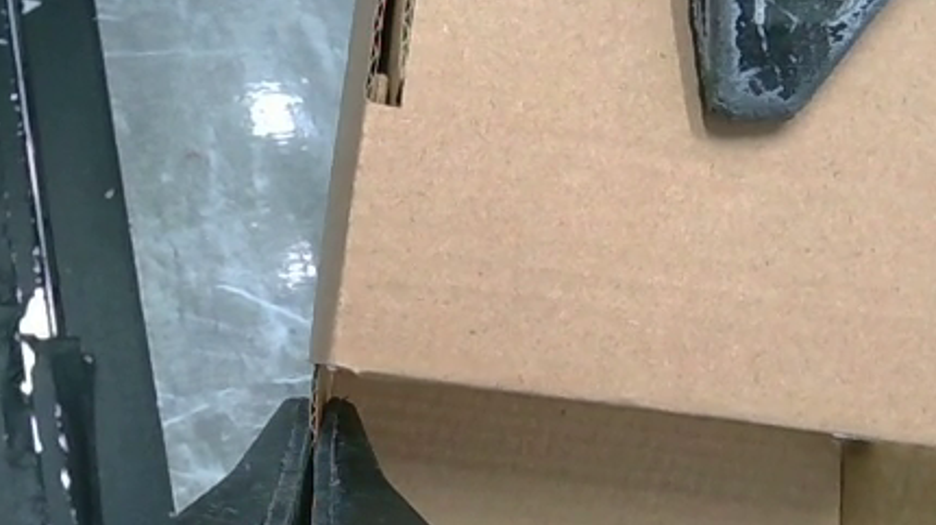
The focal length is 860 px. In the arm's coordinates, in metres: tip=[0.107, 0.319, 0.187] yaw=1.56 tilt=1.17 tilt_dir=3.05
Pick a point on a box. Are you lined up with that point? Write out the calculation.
Box: at (604, 314)
Spot straight below the gripper: (316, 422)
Error right in the picture ≈ 0.032 m
Error up in the picture ≈ 0.008 m
Picture right, in the arm's axes = (cos(yaw), sin(yaw)) = (cos(1.56), sin(1.56)) = (0.011, 1.000)
Picture up, in the arm's axes = (-sin(yaw), cos(yaw)) = (-1.000, 0.011)
Move = error right × picture right + error up × picture up = 0.032 × (0.011, 1.000) + 0.008 × (-1.000, 0.011) = (-0.008, 0.032) m
Goal = tip + move = (0.107, 0.319) + (-0.008, 0.032) = (0.099, 0.351) m
Distance to move = √((-0.008)² + 0.032²) = 0.033 m
Lined up (within 0.02 m)? 0.033 ≥ 0.02, so no
